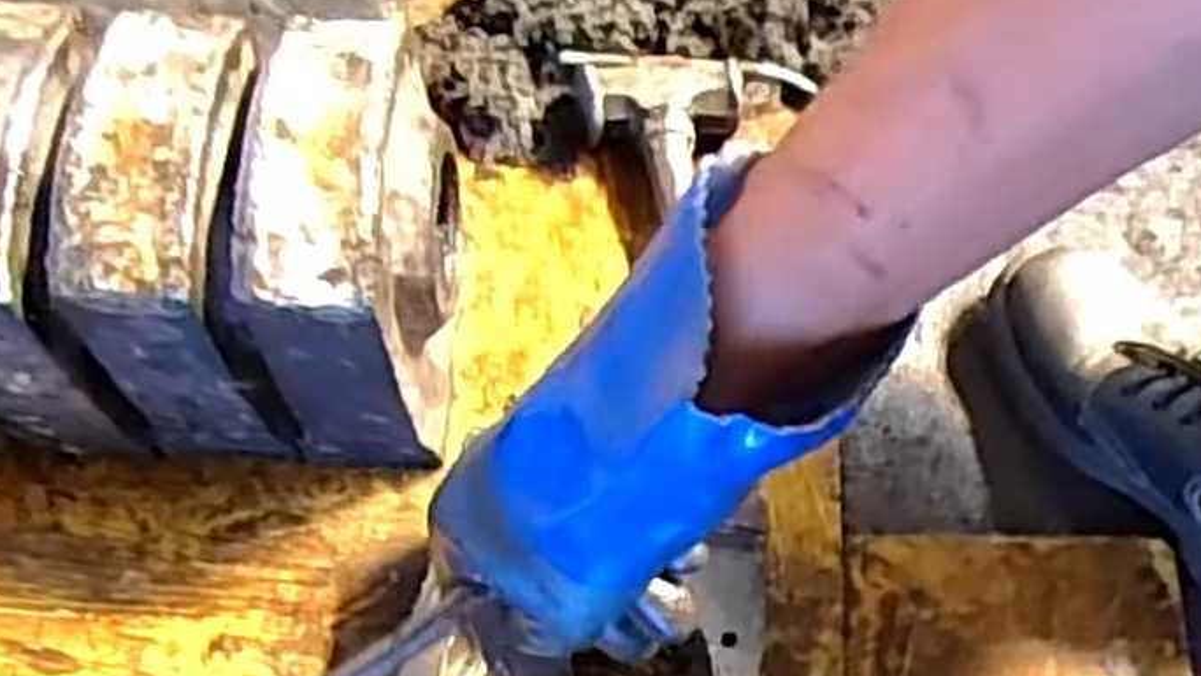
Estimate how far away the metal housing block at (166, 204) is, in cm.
65.3
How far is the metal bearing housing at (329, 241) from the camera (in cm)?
65.6
